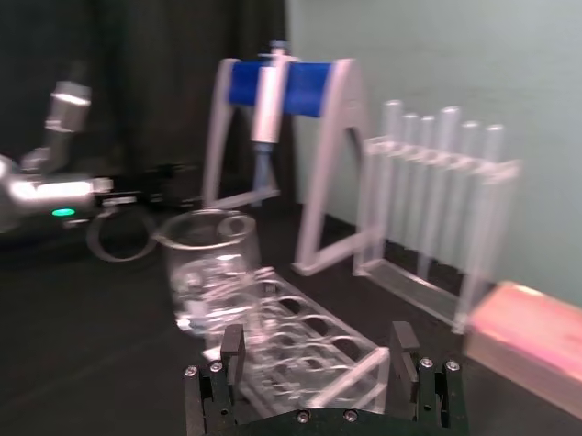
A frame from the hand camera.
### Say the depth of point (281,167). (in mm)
Around 1104 mm

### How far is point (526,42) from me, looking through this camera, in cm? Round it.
Around 61 cm

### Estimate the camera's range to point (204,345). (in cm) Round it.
Around 39 cm

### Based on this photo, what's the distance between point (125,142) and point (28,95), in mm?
Around 216 mm

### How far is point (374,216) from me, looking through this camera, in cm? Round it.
Around 47 cm

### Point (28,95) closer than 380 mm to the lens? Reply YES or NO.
NO

